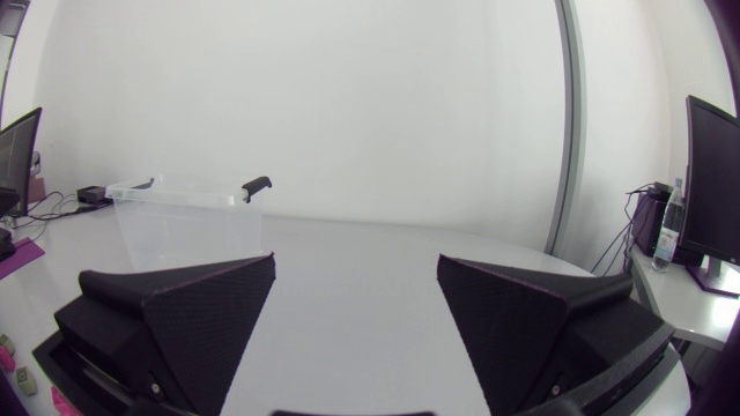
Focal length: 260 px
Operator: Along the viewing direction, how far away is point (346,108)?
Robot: around 748 mm
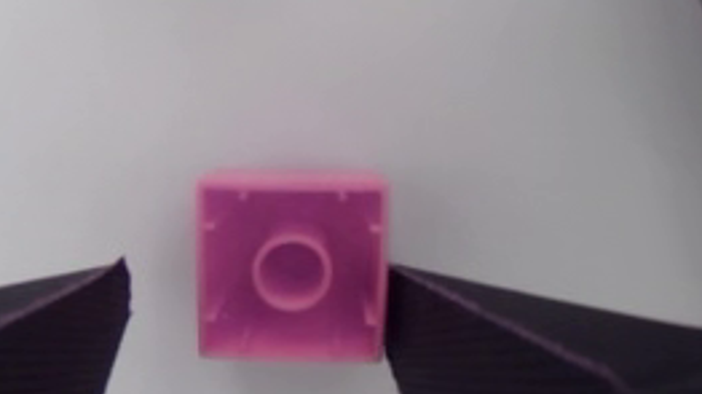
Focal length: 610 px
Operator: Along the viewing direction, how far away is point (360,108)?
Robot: around 117 mm
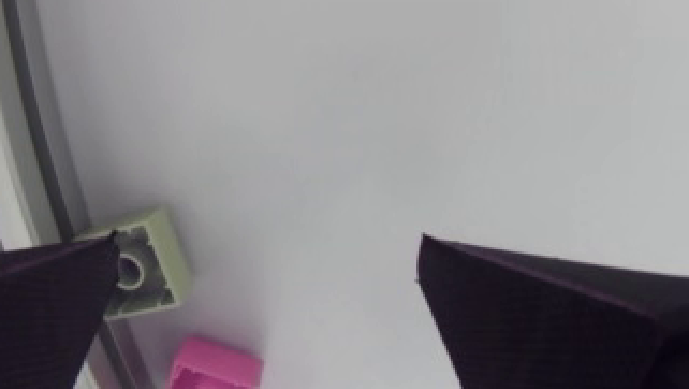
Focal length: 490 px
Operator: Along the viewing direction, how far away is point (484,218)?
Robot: around 174 mm
